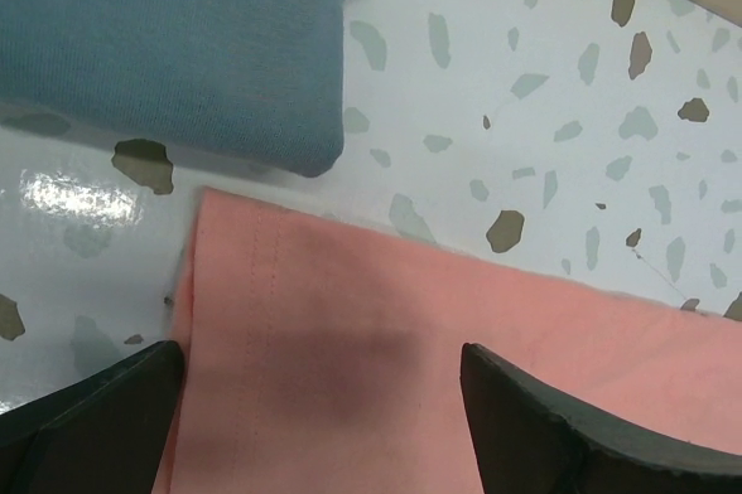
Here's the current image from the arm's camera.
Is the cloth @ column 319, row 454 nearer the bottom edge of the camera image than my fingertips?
Yes.

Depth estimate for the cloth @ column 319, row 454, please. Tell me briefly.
Close to 0.169 m.

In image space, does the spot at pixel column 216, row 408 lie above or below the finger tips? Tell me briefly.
The spot at pixel column 216, row 408 appears below the finger tips in the image.

